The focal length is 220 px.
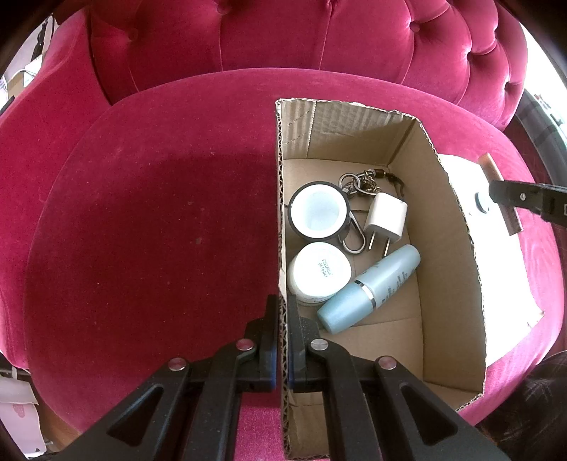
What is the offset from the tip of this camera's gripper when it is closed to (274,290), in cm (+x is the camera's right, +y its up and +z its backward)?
(-0.3, 0.4, -1.7)

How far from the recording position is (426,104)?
0.852ft

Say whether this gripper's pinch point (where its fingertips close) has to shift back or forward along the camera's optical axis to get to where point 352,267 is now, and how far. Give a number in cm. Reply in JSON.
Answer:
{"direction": "forward", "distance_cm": 2.1}

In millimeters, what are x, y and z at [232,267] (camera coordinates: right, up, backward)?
(-33, -16, -153)

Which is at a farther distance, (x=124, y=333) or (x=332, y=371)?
(x=124, y=333)

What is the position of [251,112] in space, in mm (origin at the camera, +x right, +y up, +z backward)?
(-32, 154, -219)

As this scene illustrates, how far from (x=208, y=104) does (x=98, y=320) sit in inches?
10.76

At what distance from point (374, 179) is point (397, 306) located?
10.8 cm

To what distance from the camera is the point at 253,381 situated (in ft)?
0.205

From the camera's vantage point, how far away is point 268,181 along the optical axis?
18.1 cm

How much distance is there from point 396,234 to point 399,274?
0.092ft

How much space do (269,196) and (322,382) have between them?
143 mm

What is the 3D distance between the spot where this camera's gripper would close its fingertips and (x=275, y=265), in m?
0.031

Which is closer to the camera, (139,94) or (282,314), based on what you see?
(282,314)

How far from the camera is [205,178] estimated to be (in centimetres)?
18.2

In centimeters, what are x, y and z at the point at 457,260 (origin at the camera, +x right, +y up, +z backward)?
(11.3, -0.9, -10.4)

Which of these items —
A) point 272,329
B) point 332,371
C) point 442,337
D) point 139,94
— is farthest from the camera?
point 139,94

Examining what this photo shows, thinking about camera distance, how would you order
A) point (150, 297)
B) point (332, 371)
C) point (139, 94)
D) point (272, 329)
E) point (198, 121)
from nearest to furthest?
point (332, 371) → point (272, 329) → point (150, 297) → point (198, 121) → point (139, 94)

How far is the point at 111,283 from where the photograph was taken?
5.68 inches

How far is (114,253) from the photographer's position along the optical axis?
154 millimetres

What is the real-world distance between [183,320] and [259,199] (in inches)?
4.34

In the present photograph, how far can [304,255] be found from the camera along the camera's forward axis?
0.122 metres

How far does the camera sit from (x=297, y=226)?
0.129 m

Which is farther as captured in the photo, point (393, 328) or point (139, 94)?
point (139, 94)

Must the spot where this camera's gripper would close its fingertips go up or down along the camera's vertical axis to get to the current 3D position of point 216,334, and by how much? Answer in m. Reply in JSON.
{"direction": "down", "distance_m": 0.025}

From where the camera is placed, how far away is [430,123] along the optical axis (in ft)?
0.772

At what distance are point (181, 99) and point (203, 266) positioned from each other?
256 mm
